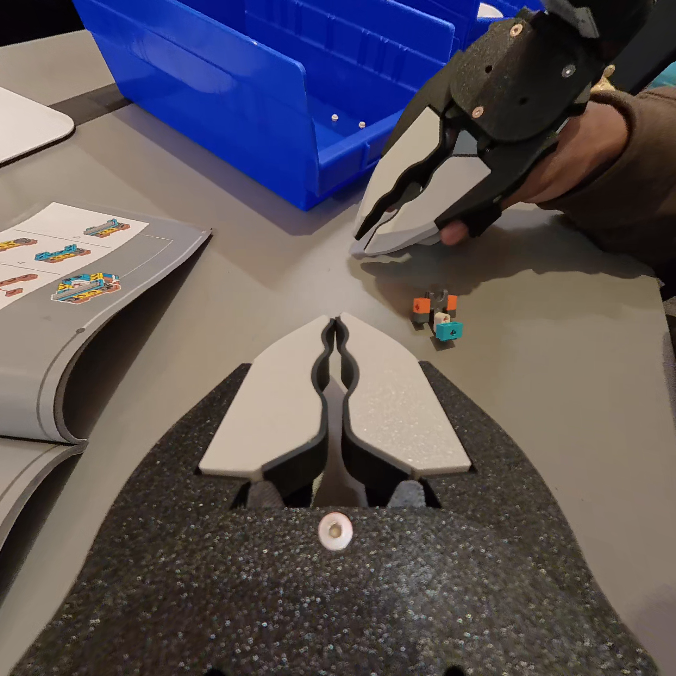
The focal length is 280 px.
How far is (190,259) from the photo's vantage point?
0.210 m

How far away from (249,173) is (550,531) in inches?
12.15

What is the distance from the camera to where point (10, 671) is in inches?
4.00

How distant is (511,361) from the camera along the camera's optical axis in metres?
0.203

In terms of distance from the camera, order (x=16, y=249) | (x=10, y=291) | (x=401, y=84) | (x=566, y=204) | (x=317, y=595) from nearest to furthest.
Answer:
(x=317, y=595)
(x=10, y=291)
(x=16, y=249)
(x=566, y=204)
(x=401, y=84)

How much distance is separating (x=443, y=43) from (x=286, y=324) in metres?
0.310

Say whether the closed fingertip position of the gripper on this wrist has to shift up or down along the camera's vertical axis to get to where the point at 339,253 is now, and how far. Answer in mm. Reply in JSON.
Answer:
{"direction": "up", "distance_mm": 61}

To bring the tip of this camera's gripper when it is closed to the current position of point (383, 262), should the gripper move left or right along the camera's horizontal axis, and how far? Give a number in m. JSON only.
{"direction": "right", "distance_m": 0.039}

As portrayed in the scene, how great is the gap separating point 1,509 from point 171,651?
127mm

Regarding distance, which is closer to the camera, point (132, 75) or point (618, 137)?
point (618, 137)

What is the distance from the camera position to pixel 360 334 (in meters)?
0.110

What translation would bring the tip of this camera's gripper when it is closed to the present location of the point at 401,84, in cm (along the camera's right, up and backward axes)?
(6.9, 26.4, -16.1)

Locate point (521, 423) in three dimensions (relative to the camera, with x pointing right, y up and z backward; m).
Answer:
(0.116, -0.054, -0.179)

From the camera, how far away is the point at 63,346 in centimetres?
12.5

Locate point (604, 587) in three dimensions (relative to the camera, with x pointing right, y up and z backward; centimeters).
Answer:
(13.2, -12.3, -14.0)

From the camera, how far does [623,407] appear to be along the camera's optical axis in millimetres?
196

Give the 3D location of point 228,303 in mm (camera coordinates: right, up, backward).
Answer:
(-75, 24, -195)

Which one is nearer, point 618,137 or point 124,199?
point 618,137

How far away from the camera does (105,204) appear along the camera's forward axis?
226mm

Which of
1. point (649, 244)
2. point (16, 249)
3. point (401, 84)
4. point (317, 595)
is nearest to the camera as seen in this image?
point (317, 595)

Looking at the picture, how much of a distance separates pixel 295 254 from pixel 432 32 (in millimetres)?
256

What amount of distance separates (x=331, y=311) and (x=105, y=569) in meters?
0.170

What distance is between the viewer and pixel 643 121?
185 mm

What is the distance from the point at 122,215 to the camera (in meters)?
0.220

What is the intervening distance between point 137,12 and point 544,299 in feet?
1.274

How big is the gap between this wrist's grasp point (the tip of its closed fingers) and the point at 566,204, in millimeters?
228
